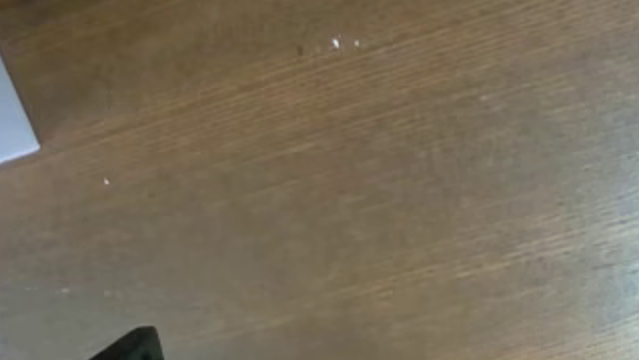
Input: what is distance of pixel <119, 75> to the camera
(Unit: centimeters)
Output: 29.7 centimeters
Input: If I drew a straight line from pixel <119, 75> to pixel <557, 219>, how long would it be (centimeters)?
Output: 20.4 centimeters
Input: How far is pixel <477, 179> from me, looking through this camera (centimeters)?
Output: 27.9 centimeters
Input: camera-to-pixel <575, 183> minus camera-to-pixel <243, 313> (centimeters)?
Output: -4.3 centimeters
